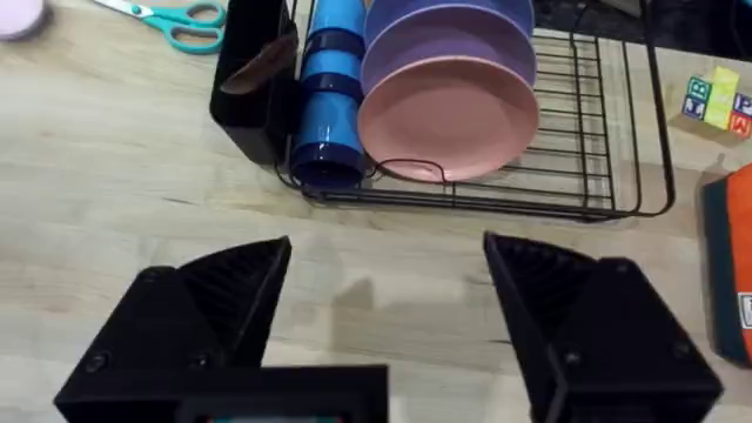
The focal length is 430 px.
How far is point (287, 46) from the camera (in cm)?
29.4
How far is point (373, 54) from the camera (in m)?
0.417
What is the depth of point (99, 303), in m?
0.452
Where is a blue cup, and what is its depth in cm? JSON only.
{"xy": [327, 160], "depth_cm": 41.7}
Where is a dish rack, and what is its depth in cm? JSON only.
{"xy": [591, 175], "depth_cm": 53.9}
